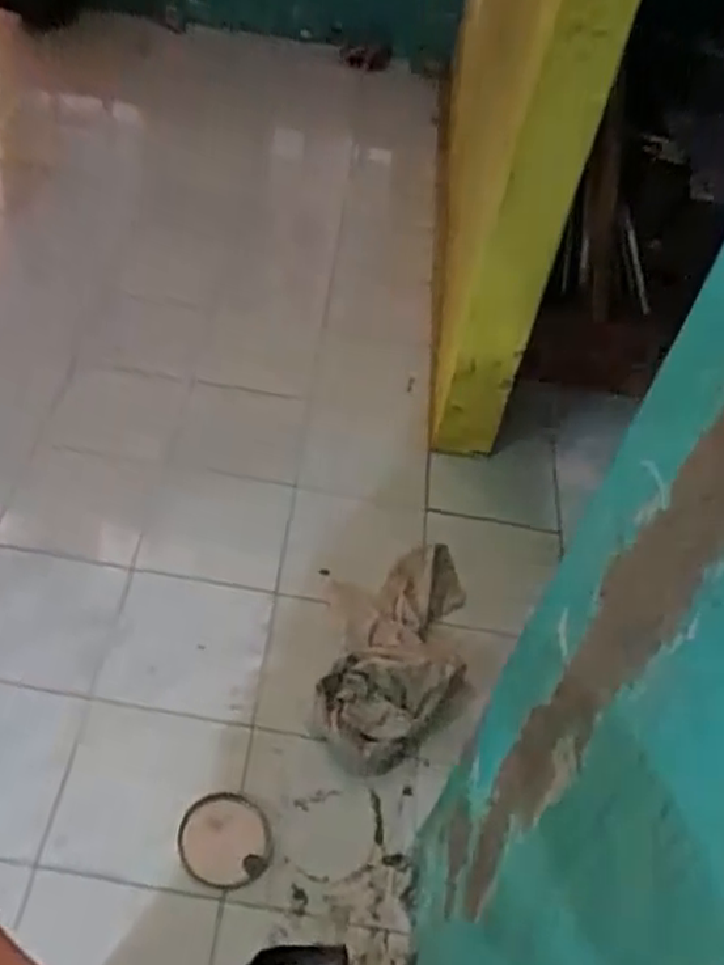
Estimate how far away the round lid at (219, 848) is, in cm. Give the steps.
Edges: (225, 791), (225, 892)
Physical size ~ 16.8 cm
Size in pixels = 892 - 791 = 101 px
Focal length ~ 900 px
Depth = focal length * physical size / size in pixels = 900 * 16.8 / 101 = 149.7 cm
